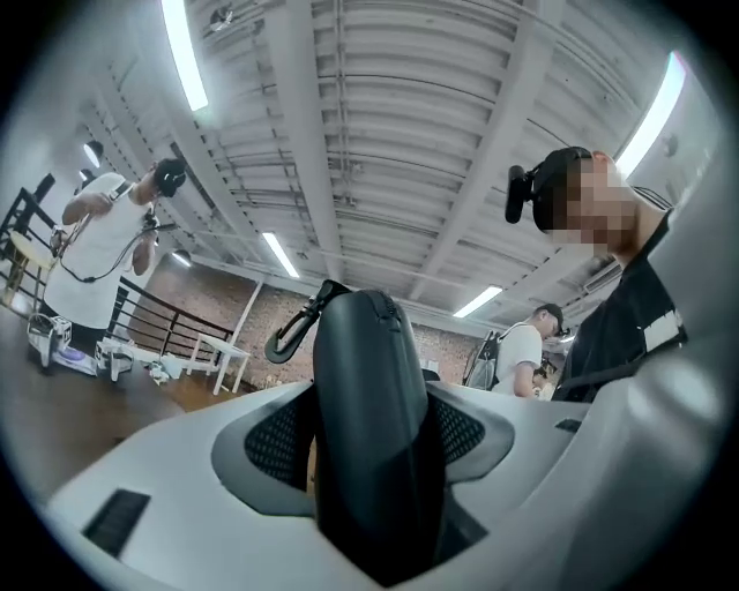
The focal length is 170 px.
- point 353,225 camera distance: 8 ft.
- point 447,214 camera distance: 6 ft.
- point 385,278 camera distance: 12 ft.
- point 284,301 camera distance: 13 ft.
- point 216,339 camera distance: 9 ft.
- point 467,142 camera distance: 4 ft.
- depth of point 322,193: 6 ft.
